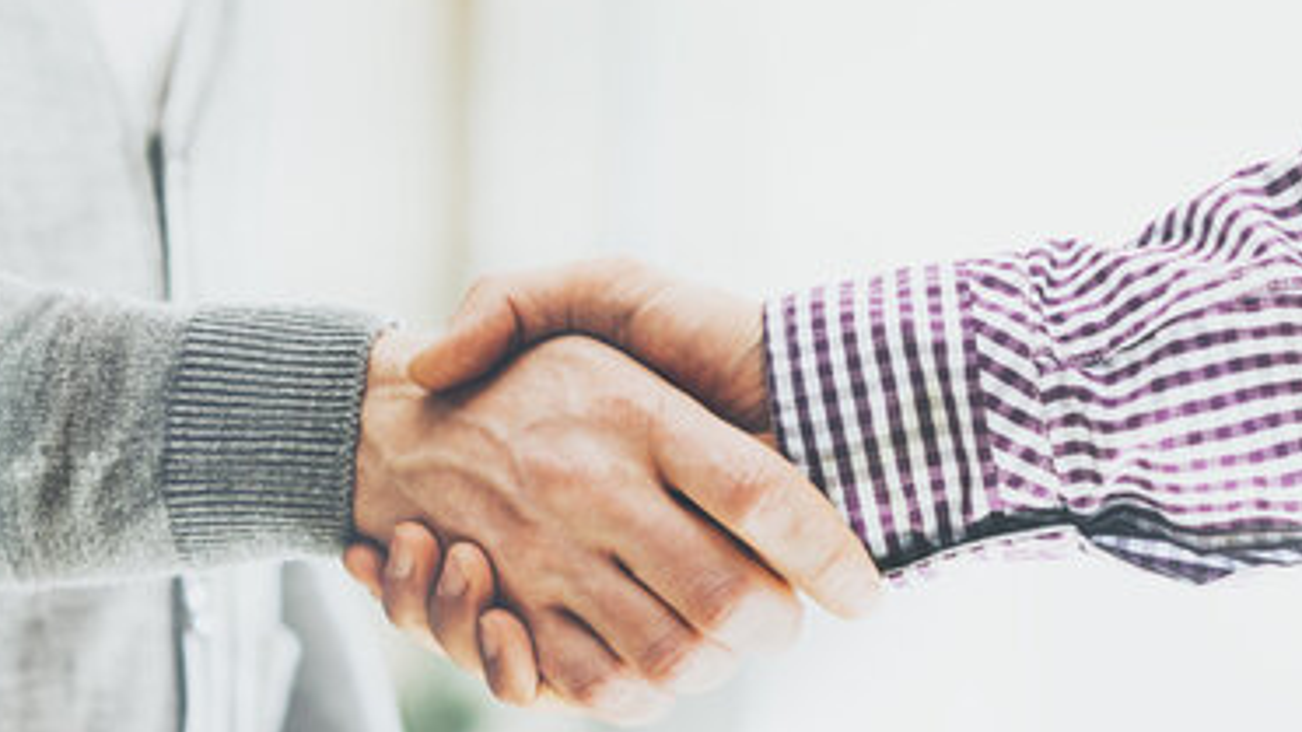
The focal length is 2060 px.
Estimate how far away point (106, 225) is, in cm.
83.9
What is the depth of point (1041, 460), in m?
0.727
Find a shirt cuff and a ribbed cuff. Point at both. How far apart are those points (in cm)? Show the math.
Shirt cuff: pixel (922, 404), depth ≈ 72.6 cm
Ribbed cuff: pixel (264, 432), depth ≈ 69.2 cm
Difference across the image ≈ 22.7 cm
Depth difference = 72.6 - 69.2 = 3.4 cm
Distance = √(difference across the image² + depth difference²) = √(22.7² + 3.4²) = 23.0 cm
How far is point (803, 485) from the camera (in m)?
0.722
